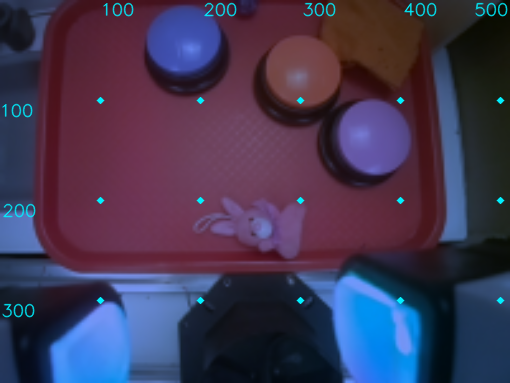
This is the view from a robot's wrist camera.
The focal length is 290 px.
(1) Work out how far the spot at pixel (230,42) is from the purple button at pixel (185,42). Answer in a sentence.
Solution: The vector from the spot at pixel (230,42) to the purple button at pixel (185,42) has a length of 6.1 cm.
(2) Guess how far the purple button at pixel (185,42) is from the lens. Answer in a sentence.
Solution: Judging by eye, the purple button at pixel (185,42) is 25.7 cm from the camera.
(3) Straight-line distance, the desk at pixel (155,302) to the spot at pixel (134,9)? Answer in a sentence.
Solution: The vector from the desk at pixel (155,302) to the spot at pixel (134,9) has a length of 31.5 cm.
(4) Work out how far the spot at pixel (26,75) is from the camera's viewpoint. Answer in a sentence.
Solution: Seen from the camera, the spot at pixel (26,75) lies at a depth of 28.3 cm.
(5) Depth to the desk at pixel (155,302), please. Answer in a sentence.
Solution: The z-distance from the camera to the desk at pixel (155,302) is 27.6 cm.
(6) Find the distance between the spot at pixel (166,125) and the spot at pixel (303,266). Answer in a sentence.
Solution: distance from the spot at pixel (166,125) to the spot at pixel (303,266) is roughly 19.6 cm
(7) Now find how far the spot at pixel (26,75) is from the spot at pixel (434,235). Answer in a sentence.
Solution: Taking depth into account, the spot at pixel (434,235) and the spot at pixel (26,75) are 47.1 cm apart.
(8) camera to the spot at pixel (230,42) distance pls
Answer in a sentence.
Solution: From the viewpoint of this photo, the spot at pixel (230,42) is 30.0 cm away.
